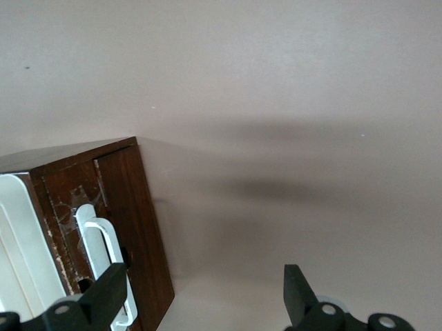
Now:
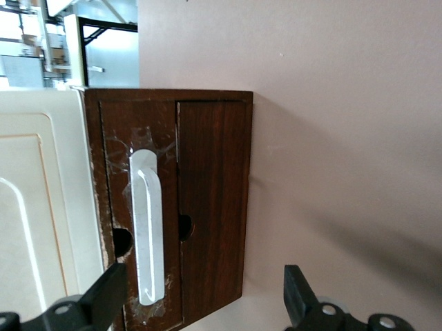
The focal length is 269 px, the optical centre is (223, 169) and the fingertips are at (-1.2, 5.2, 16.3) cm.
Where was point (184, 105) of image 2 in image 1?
[100, 161]
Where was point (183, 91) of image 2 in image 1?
[95, 149]
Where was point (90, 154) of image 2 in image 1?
[45, 224]
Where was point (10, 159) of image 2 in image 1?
out of view
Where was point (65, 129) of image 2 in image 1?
[17, 211]
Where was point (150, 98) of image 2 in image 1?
[76, 163]
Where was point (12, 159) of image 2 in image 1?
out of view
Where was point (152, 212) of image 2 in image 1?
[113, 248]
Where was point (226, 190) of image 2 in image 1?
[142, 216]
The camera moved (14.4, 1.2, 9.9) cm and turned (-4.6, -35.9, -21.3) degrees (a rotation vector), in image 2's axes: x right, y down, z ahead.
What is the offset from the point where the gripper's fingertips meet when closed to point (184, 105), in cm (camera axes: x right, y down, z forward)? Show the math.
Match in image 1: (100, 161)
Lens distortion: small
Corrected for the turn = (100, 161) rotated by (4.6, 35.9, 21.3) degrees = (288, 129)
Shift in x = 288 - 184 = 104 px
Pixels from centre = 288 - 223 = 65 px
Depth = (focal length * move right - pixels from centre * move ahead) / shift = (269 * 14.4 - 65 * 9.9) / 104 = (3873.6 - 643.5) / 104 = 3230.1 / 104 = 31.1 cm
Right of the camera = (x - centre x) * depth / focal length = (184 - 223) * 31.1 / 269 = -4.5 cm
Down from the camera = (y - centre y) * depth / focal length = (105 - 169) * 31.1 / 269 = -7.4 cm
Offset = (right, down, depth) - fingertips = (-4.5, -7.4, 31.1) - (-1.2, 5.2, 16.3) = (-3.3, -12.6, 14.8) cm
Between the fingers? no
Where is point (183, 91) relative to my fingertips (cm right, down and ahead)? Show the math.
Match in image 1: (95, 149)
Lens distortion: small
Corrected for the turn = (95, 149) rotated by (4.6, 35.9, 21.3) degrees = (288, 117)
Shift in x = 288 - 183 = 105 px
Pixels from centre = 288 - 223 = 65 px
Depth = (focal length * move right - pixels from centre * move ahead) / shift = (269 * 14.4 - 65 * 9.9) / 105 = (3873.6 - 643.5) / 105 = 3230.1 / 105 = 30.8 cm
Right of the camera = (x - centre x) * depth / focal length = (183 - 223) * 30.8 / 269 = -4.6 cm
Down from the camera = (y - centre y) * depth / focal length = (91 - 169) * 30.8 / 269 = -8.9 cm
Offset = (right, down, depth) - fingertips = (-4.6, -8.9, 30.8) - (-1.2, 5.2, 16.3) = (-3.4, -14.1, 14.5) cm
Between the fingers? no
